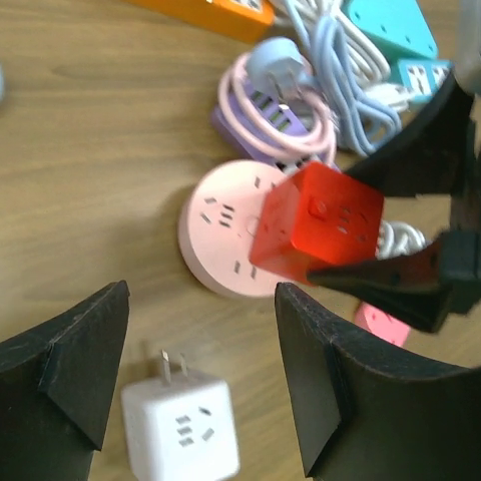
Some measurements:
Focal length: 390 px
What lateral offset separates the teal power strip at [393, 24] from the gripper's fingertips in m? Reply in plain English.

For the teal power strip at [393, 24]: 0.200 m right.

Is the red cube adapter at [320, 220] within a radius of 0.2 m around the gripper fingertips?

yes

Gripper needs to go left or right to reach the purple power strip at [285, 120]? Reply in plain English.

My answer: right.

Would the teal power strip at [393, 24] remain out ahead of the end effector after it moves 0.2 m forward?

yes

